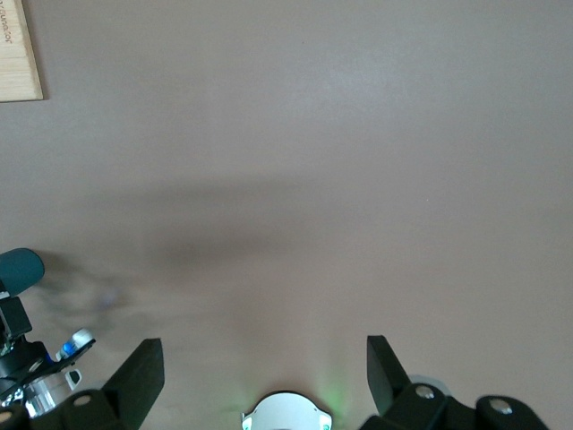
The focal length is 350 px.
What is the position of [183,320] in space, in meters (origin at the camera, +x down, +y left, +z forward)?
(0.205, 0.207, 0.683)

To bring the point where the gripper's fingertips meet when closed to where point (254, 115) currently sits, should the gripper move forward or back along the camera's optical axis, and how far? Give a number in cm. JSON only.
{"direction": "forward", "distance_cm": 41.5}

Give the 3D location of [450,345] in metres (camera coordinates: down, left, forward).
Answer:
(0.254, -0.319, 0.678)

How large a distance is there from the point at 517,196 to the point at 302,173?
378 millimetres

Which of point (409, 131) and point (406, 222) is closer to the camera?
point (409, 131)

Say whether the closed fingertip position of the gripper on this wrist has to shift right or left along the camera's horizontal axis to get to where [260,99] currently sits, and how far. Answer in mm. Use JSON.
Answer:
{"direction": "left", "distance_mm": 35}

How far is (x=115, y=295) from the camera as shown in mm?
674

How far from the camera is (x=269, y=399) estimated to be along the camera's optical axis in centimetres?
71.5

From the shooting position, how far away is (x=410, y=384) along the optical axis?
111mm

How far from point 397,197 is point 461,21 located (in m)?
0.29

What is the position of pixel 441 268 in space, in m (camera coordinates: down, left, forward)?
(0.096, -0.283, 0.638)

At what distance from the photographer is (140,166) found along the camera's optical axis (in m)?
0.61

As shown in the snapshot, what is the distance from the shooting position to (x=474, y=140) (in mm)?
577

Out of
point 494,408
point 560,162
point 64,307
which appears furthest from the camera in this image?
point 64,307

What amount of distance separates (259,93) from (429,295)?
478 millimetres

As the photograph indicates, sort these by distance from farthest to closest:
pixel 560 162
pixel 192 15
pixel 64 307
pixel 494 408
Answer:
1. pixel 64 307
2. pixel 560 162
3. pixel 192 15
4. pixel 494 408

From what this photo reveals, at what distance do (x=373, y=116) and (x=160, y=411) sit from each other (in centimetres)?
74.1

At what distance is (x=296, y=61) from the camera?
0.56 metres

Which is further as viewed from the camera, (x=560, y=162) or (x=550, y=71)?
(x=560, y=162)

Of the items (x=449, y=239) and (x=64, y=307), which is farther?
(x=64, y=307)

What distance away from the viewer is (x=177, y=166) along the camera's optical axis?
60.5 cm

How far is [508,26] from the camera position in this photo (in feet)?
1.74

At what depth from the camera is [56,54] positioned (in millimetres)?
563

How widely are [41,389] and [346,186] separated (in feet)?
1.78

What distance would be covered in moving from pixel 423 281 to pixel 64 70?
72.7 cm

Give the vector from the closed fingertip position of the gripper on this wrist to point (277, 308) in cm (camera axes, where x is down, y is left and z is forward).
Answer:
(11.8, 1.2, 50.6)

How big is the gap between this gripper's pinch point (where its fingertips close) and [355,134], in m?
0.48
